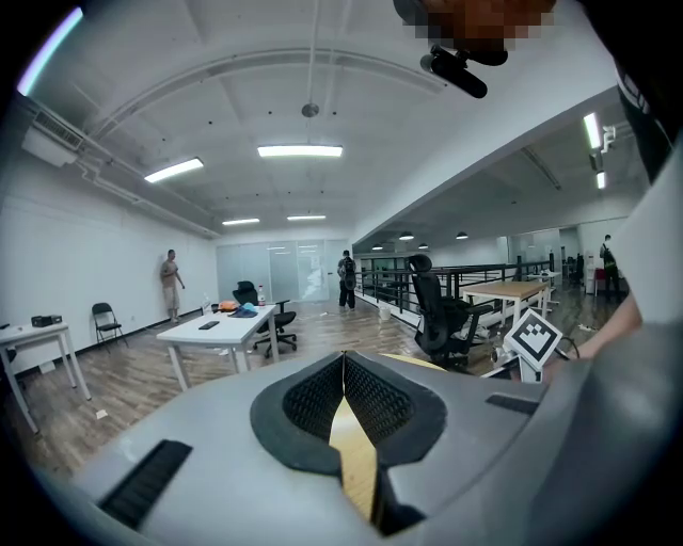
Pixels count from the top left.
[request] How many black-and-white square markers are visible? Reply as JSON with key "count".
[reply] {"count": 1}
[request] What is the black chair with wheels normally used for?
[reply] Sitting at a desk
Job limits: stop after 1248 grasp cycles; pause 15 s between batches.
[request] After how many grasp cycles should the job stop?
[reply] 1248 grasp cycles
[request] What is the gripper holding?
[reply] Nothing
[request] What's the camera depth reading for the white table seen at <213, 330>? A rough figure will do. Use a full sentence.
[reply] From the viewpoint of this photo, the white table seen at <213, 330> is 83 cm away.
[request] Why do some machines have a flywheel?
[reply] A flywheel stores rotational energy and helps keep the machine's speed steady.
